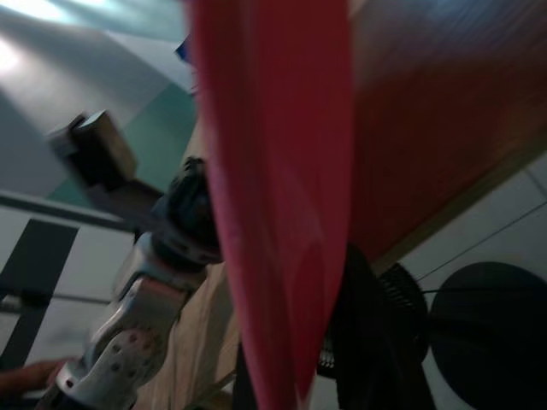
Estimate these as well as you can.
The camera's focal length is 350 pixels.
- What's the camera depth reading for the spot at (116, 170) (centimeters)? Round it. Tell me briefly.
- Depth: 21 cm.
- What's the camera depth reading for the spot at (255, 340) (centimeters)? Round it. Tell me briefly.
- Depth: 8 cm.
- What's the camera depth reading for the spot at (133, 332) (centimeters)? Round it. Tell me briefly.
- Depth: 24 cm.
